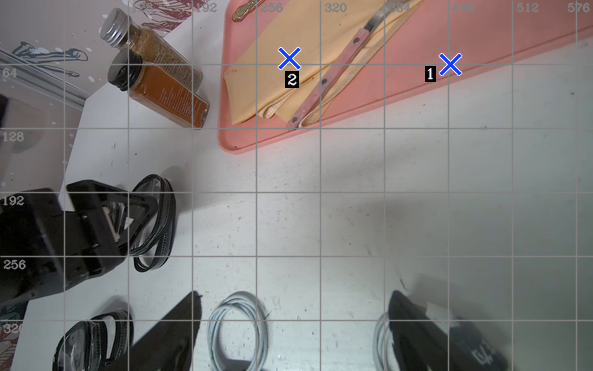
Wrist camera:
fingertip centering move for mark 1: right 12.7 centimeters, up 9.3 centimeters
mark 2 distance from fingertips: 24.1 centimeters
